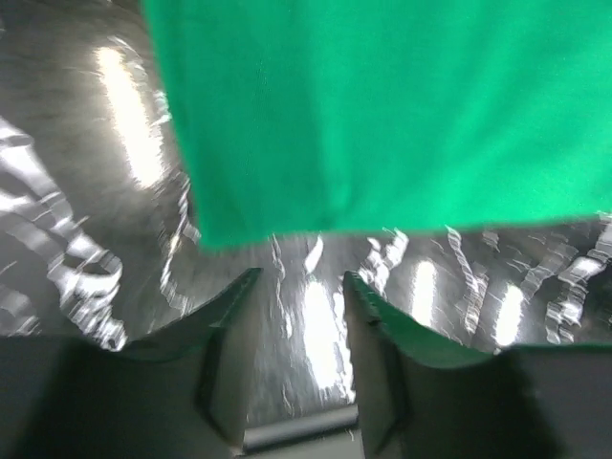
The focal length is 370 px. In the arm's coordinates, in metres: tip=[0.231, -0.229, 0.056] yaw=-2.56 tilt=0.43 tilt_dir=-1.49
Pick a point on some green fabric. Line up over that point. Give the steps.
Green fabric: pixel (332, 115)
Going straight down, the gripper lands at: (286, 236)
Gap right in the picture ≈ 0.018 m
Gap up in the picture ≈ 0.058 m
Picture right, in the arm's axes = (cos(yaw), sin(yaw)) = (cos(-2.56), sin(-2.56)) = (-0.836, -0.549)
Picture up, in the arm's axes = (-sin(yaw), cos(yaw)) = (0.549, -0.836)
Move = gap right × picture right + gap up × picture up = 0.018 × (-0.836, -0.549) + 0.058 × (0.549, -0.836) = (0.017, -0.058) m
New position = tip + move = (0.231, -0.229) + (0.017, -0.058) = (0.248, -0.287) m
Length of the move = √(0.017² + (-0.058)²) = 0.060 m
Lined up before moving (within 0.02 m)? 0.060 ≥ 0.02, so no
